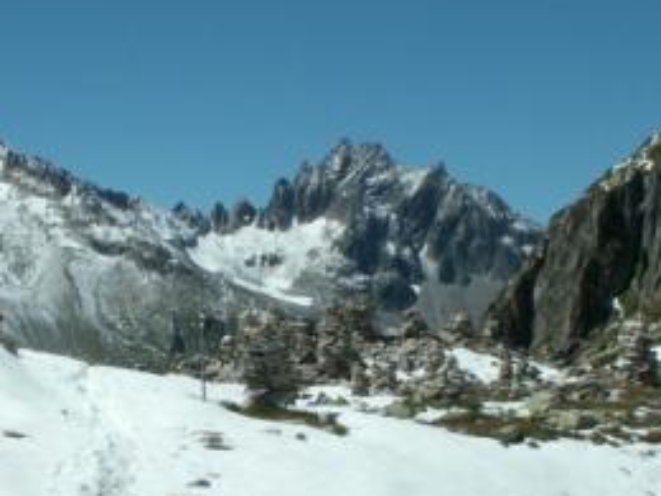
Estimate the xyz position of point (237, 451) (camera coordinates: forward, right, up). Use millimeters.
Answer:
(46852, -4078, -8959)

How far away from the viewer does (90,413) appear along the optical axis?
179ft

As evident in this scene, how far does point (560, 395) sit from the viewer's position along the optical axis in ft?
217

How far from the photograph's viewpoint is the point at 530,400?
64592 millimetres

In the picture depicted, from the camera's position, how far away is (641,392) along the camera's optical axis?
6605cm

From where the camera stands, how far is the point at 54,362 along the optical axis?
69281mm

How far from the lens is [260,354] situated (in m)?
64.1

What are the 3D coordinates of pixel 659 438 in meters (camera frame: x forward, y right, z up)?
(51.71, 15.28, -9.01)

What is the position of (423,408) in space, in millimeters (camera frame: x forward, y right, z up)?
(62141, 5248, -9228)

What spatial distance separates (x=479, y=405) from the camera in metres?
62.5

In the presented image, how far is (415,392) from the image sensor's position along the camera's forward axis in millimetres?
67233

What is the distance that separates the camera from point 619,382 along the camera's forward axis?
70.7 metres

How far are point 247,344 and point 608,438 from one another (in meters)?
23.1
